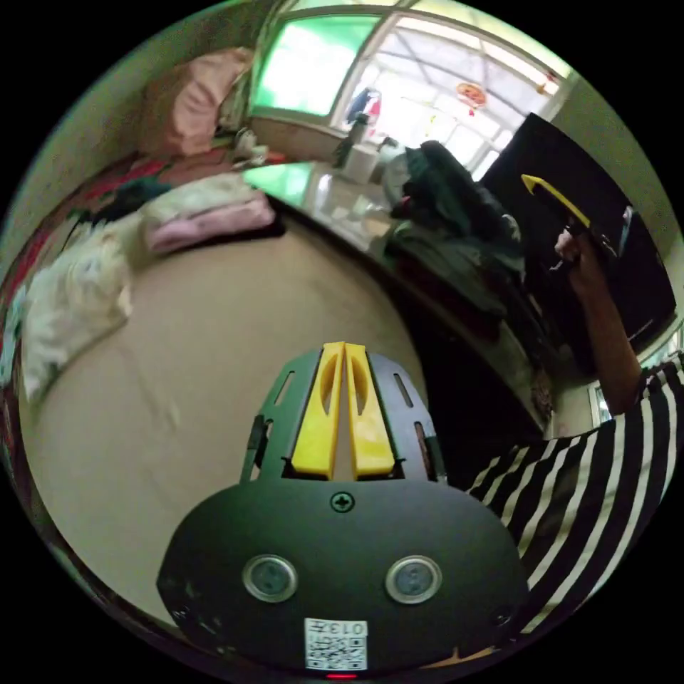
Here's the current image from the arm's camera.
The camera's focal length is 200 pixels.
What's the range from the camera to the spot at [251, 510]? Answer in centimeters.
Around 4.1cm.

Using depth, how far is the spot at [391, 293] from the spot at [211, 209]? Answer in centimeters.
Just about 53.0cm.

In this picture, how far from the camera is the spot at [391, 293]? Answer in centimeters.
54.2cm or so.

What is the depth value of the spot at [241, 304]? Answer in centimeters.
That's 35.8cm.

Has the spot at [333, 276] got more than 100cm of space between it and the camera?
nope

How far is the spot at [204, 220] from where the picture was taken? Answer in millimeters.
344mm or so.

